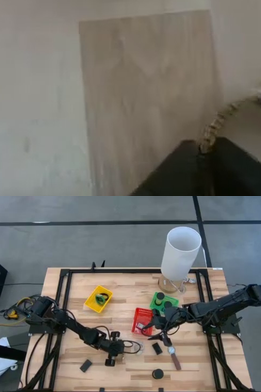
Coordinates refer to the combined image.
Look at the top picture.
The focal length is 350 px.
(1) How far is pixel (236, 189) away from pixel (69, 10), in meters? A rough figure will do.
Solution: ~0.08 m
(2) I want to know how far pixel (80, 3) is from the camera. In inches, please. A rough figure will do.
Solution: ~5 in
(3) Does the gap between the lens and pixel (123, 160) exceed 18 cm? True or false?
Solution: false
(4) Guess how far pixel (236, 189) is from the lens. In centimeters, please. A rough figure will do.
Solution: ~7 cm
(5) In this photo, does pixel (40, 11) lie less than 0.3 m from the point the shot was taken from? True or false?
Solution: true
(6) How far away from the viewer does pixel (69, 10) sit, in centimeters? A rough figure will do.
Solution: ~12 cm
